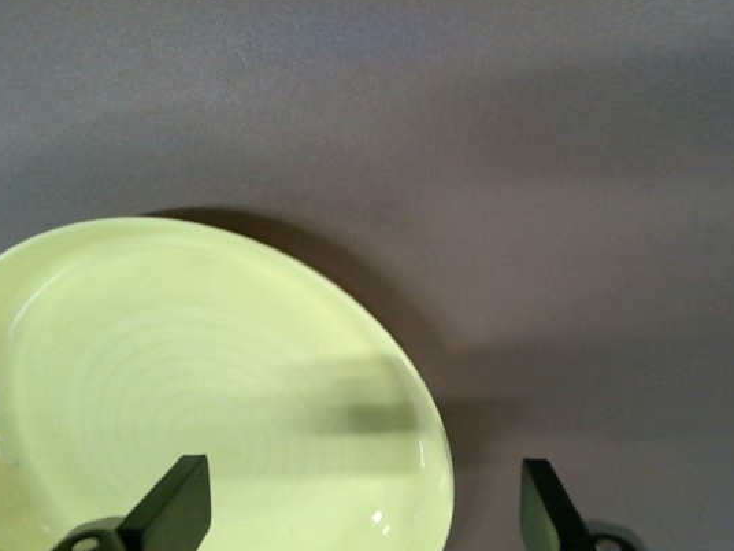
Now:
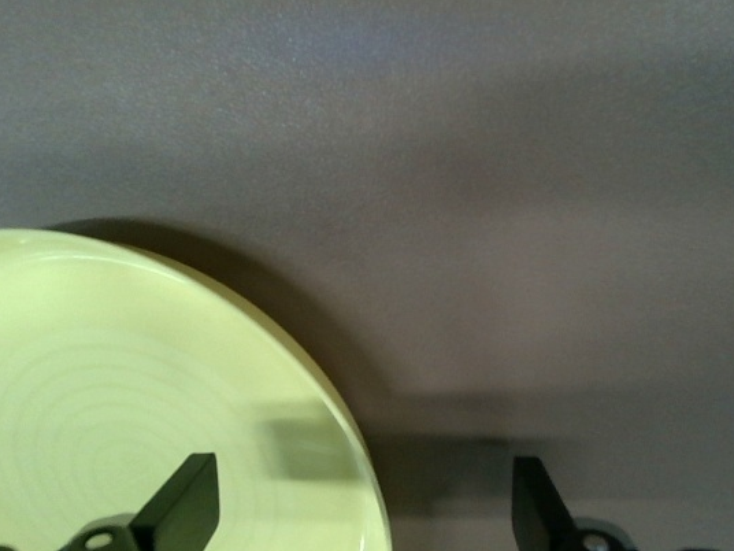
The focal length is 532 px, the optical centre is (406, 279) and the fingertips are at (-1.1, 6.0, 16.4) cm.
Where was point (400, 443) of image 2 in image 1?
[455, 394]
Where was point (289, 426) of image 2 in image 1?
[353, 385]
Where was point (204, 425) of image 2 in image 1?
[276, 388]
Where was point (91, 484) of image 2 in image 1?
[167, 448]
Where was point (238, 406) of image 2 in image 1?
[308, 368]
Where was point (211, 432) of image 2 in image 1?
[282, 393]
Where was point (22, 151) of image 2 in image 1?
[115, 150]
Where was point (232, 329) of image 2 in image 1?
[302, 298]
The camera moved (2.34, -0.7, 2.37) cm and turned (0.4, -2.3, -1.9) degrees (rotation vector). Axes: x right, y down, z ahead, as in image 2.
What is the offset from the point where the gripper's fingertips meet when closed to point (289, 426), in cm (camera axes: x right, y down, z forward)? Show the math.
Same point in image 1: (353, 385)
Lens distortion: small
Without the rotation = (353, 385) rotated by (-0.4, 2.3, 1.9) degrees = (371, 387)
Disparity in x = 371 - 289 = 82 px
Pixels from centre = 371 - 406 = -35 px
Depth = (focal length * move right - pixels from centre * move ahead) / disparity = (532 * 2.34 - (-35) * 2.37) / 82 = (1244.88 - (-82.95)) / 82 = 1327.83 / 82 = 16.2 cm
Right of the camera = (x - centre x) * depth / focal length = (289 - 406) * 16.2 / 532 = -3.6 cm
Down from the camera = (y - centre y) * depth / focal length = (426 - 279) * 16.2 / 532 = 4.5 cm
Offset = (right, down, depth) - fingertips = (-3.6, 4.5, 16.2) - (-1.1, 6.0, 16.4) = (-2.5, -1.5, -0.2) cm
Would the fingertips close on that exact spot? maybe
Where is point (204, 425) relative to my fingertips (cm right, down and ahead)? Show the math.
Same point in image 1: (276, 388)
Lens distortion: small
Without the rotation = (276, 388) rotated by (-0.4, 2.3, 1.9) degrees = (295, 387)
Disparity in x = 295 - 204 = 91 px
Pixels from centre = 295 - 406 = -111 px
Depth = (focal length * move right - pixels from centre * move ahead) / disparity = (532 * 2.34 - (-111) * 2.37) / 91 = (1244.88 - (-263.07)) / 91 = 1507.95 / 91 = 16.6 cm
Right of the camera = (x - centre x) * depth / focal length = (204 - 406) * 16.6 / 532 = -6.3 cm
Down from the camera = (y - centre y) * depth / focal length = (425 - 279) * 16.6 / 532 = 4.6 cm
Offset = (right, down, depth) - fingertips = (-6.3, 4.6, 16.6) - (-1.1, 6.0, 16.4) = (-5.2, -1.4, 0.2) cm
Would the fingertips close on that exact spot? no
